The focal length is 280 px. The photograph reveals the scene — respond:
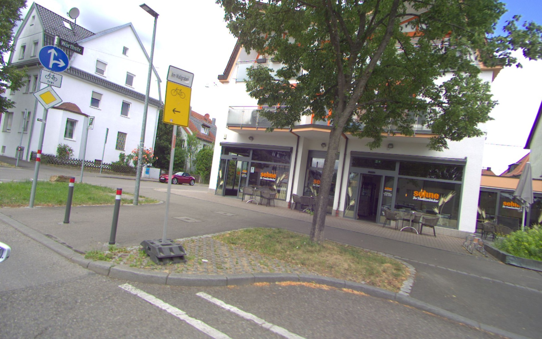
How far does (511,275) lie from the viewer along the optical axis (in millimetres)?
6069

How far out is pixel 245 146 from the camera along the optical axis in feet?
51.2

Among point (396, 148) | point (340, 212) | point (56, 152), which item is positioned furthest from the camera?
point (56, 152)

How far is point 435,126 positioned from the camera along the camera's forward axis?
768 centimetres

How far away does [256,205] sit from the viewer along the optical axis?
1373 cm

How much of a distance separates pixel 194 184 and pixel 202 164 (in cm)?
754

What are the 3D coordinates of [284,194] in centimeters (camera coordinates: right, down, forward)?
(63, 87, 1473)

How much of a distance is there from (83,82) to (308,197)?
2346 cm

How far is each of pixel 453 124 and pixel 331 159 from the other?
3.40 meters

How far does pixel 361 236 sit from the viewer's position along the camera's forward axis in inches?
339

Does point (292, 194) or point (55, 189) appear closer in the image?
point (55, 189)

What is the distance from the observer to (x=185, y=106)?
4.43 metres

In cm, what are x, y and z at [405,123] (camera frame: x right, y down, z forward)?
(344, -132, 721)

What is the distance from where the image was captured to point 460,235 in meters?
11.1

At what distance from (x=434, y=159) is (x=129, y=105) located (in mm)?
28211

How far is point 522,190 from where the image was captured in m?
12.6

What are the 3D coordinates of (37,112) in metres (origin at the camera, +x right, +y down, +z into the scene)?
(-18.66, -4.96, 22.16)

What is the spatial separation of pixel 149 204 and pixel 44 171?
14.6m

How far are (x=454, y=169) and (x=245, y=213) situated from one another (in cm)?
1080

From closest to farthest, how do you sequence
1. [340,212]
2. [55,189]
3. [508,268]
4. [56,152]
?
[508,268] < [55,189] < [340,212] < [56,152]

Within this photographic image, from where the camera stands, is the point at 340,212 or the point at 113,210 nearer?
the point at 113,210

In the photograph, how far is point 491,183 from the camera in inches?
612

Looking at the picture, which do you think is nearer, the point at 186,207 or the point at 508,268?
the point at 508,268
